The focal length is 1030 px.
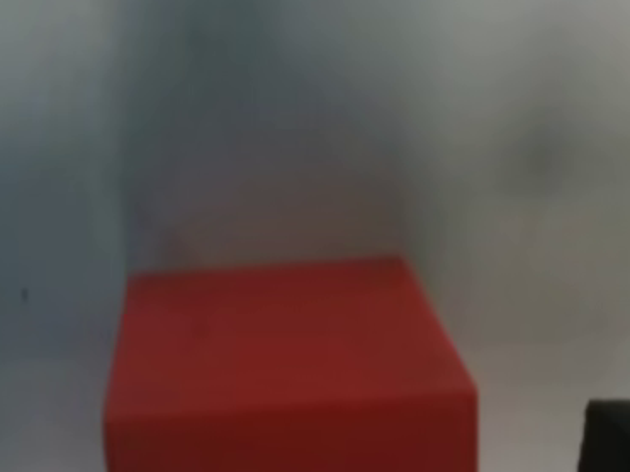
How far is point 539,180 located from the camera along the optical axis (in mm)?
159

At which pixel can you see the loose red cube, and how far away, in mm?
(287, 423), 120 mm

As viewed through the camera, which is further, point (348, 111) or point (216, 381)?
point (348, 111)

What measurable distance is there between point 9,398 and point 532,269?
0.085m

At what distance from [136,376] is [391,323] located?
3.5 cm

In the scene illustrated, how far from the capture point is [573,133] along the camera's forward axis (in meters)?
0.157

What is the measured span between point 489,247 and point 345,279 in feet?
0.078

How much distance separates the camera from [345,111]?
0.501 feet

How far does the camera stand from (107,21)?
0.145 meters

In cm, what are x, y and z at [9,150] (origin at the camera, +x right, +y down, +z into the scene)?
(-4.5, -1.3, 15.0)

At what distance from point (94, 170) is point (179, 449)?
1.99 inches

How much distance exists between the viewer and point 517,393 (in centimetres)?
17.0

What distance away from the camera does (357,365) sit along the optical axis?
128 millimetres

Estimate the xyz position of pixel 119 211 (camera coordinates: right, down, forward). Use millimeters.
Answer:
(-30, -4, 155)

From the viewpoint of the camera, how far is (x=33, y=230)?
15.5 cm

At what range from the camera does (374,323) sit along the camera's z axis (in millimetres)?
141

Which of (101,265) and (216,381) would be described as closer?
(216,381)
